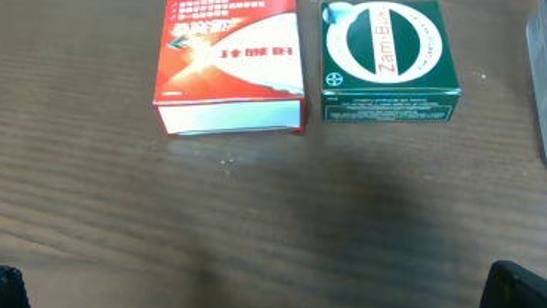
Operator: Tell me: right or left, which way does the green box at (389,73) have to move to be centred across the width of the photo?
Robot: left
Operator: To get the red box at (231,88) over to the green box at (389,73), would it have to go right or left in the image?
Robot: right
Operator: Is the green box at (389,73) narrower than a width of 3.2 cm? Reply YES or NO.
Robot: NO
